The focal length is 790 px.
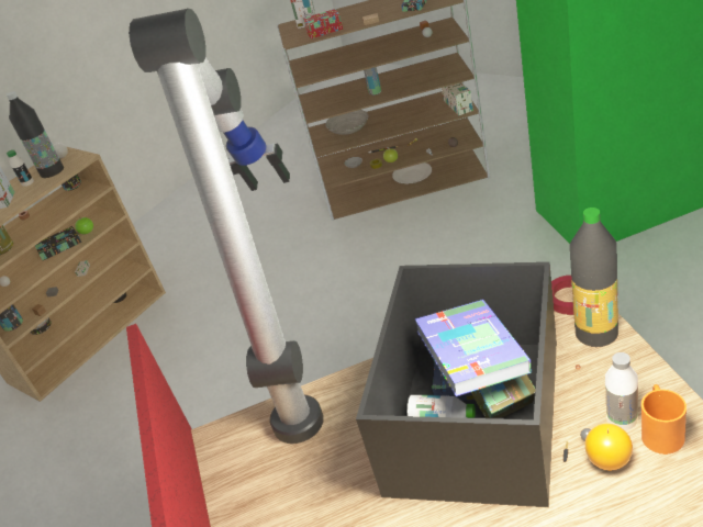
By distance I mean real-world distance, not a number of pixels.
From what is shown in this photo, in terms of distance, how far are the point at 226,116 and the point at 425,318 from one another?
536mm

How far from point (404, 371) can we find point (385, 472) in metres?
0.253

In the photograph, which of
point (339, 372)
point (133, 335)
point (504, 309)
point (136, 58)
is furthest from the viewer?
point (339, 372)

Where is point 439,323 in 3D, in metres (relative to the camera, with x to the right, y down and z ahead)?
(0.168, 0.114, 1.499)

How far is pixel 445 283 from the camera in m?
1.599

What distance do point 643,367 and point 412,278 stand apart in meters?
0.488

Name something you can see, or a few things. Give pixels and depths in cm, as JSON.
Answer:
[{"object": "book", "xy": [472, 347], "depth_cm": 142.2}, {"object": "mug", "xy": [664, 432], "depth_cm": 134.4}, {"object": "bottle", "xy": [622, 392], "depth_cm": 137.7}]

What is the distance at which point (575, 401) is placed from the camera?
4.973 feet

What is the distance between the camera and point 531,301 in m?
1.576

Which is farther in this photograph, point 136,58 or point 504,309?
point 504,309

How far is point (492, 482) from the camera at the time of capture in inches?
52.77

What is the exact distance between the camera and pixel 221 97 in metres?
1.440

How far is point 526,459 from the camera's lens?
1280 millimetres

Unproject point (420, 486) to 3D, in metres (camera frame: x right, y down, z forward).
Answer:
(0.122, 0.396, 1.396)

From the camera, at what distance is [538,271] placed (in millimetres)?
1524

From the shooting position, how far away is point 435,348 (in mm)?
1436

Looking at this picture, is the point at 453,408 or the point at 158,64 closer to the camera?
the point at 158,64

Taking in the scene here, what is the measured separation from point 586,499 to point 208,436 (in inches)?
30.31
